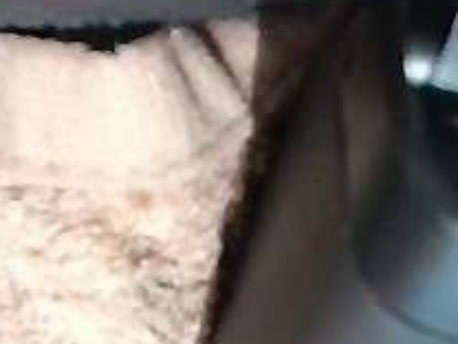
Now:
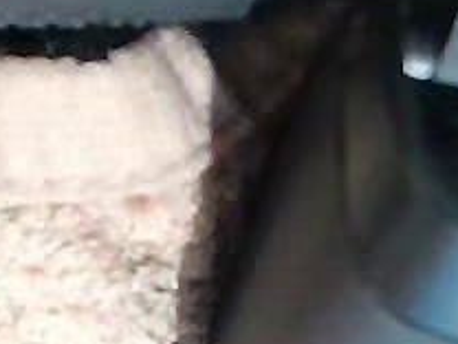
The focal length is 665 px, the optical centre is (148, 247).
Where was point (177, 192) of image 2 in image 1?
moved
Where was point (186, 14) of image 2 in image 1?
on the gripper
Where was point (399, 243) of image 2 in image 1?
on the gripper
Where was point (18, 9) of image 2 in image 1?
on the gripper
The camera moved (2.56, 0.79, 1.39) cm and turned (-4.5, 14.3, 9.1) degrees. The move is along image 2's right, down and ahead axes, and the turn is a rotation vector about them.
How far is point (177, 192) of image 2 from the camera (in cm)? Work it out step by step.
Match in image 1: it moved, so can't triangulate
Estimated depth: about 7.8 cm
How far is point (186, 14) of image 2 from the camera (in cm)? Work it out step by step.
Match in image 1: it moves with the camera, so can't triangulate
Estimated depth: about 6.7 cm
